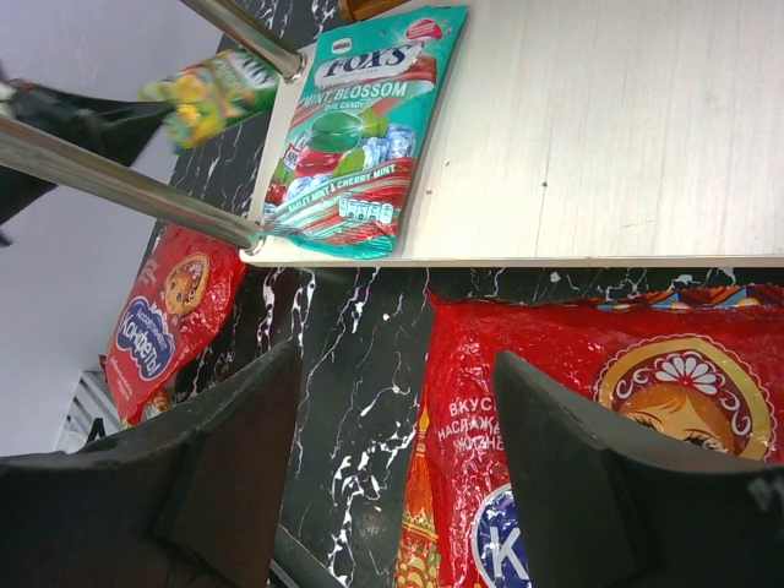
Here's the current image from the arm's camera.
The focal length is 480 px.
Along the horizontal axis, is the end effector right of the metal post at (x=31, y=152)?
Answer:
yes
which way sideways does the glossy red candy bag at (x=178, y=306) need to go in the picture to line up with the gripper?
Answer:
right
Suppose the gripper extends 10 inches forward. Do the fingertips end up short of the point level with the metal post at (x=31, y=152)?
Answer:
no
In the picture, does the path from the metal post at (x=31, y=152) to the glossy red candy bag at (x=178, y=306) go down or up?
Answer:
down
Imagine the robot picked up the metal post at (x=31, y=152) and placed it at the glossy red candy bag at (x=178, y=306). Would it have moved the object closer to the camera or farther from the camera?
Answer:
farther
